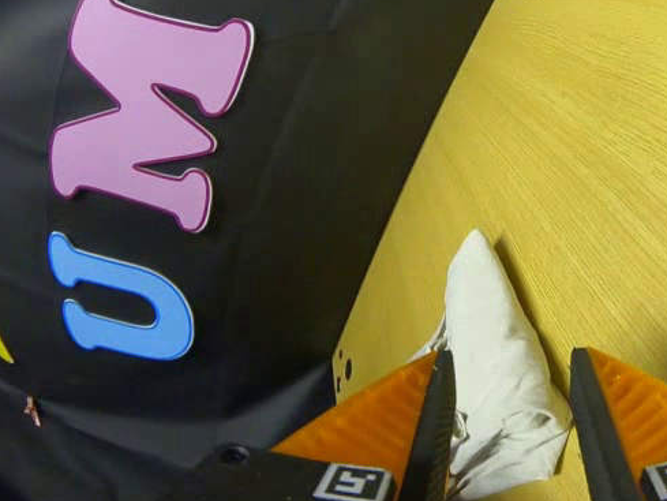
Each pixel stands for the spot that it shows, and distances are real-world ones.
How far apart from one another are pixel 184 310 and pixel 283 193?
33.2cm

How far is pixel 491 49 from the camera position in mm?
531

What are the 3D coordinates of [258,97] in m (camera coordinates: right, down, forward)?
(-0.126, -0.248, 0.620)

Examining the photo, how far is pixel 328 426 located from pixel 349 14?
636mm

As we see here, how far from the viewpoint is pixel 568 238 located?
0.30m

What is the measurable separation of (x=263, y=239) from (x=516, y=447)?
1.909 ft

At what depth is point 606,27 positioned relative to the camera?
28.1cm

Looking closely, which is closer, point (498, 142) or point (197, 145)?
point (498, 142)

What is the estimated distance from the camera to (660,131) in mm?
214

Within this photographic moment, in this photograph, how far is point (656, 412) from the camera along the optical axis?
8.5 cm

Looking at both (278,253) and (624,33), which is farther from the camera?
(278,253)

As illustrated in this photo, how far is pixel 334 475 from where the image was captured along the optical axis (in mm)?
82

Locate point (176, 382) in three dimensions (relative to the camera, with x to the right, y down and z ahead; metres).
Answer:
(-0.380, 0.346, 0.917)

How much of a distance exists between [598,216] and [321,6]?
52.1 cm

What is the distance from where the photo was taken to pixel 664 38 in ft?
0.69

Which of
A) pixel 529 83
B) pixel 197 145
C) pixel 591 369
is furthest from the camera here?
pixel 197 145

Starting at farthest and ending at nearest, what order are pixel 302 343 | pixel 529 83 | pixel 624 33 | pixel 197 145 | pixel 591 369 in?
pixel 302 343
pixel 197 145
pixel 529 83
pixel 624 33
pixel 591 369

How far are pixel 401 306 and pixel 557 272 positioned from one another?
0.35 meters

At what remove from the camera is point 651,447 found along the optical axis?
0.241ft

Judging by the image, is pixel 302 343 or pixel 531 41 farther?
pixel 302 343

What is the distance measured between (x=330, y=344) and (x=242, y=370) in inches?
8.56

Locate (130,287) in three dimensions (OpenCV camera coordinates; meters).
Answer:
(-0.389, 0.094, 0.758)

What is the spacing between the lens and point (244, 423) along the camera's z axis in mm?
1035
